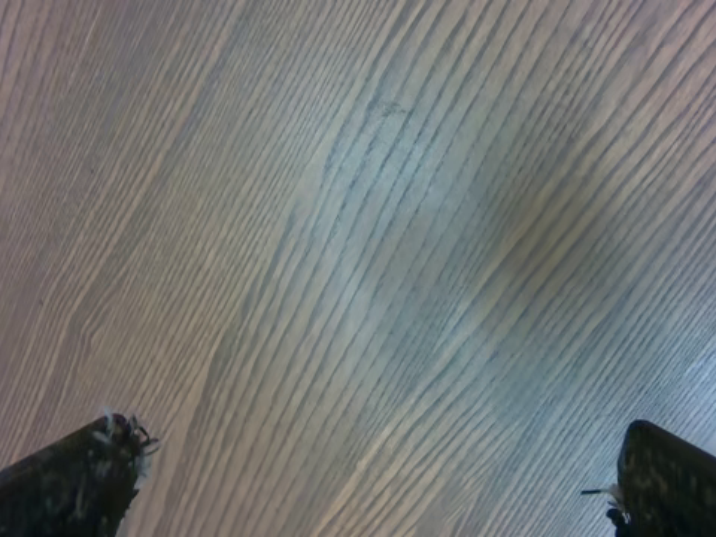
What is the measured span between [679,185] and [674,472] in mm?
234

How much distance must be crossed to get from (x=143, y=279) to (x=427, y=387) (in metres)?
0.202

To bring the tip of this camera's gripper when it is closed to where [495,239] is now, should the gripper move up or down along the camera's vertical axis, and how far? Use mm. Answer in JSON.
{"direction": "up", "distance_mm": 52}

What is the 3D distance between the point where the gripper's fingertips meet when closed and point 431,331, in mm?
205

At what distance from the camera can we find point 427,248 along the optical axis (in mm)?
290

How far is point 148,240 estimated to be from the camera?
0.329 meters

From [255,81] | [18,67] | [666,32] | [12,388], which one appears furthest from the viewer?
[12,388]

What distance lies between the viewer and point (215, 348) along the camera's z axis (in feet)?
1.082

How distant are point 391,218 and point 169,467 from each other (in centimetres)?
23.8

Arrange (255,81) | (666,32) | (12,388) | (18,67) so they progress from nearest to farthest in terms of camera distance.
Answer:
(666,32), (255,81), (18,67), (12,388)

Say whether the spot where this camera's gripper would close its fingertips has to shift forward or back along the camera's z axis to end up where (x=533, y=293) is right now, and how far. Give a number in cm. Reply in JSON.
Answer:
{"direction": "forward", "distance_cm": 18.5}

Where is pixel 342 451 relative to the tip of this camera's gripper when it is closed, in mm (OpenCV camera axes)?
(-15, 86, 226)

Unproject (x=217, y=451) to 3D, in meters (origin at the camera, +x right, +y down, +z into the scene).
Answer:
(-0.097, 0.127, 0.341)

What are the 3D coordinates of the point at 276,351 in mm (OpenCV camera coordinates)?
(-53, 54, 320)

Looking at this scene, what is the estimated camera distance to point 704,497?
6.8cm

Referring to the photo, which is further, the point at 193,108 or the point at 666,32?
the point at 193,108

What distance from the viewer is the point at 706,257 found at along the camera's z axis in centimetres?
25.7

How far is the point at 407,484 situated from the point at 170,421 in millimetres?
170

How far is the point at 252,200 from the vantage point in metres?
0.309

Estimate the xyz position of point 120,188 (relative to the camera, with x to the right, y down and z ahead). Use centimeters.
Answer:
(-15.7, -5.3, 32.8)

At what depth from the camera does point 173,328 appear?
33.5 cm

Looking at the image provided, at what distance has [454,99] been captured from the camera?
10.81 inches

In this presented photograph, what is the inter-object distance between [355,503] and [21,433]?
0.258m

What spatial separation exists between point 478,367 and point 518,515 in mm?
100

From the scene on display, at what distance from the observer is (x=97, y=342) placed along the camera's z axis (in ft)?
1.146

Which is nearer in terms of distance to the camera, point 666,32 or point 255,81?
point 666,32
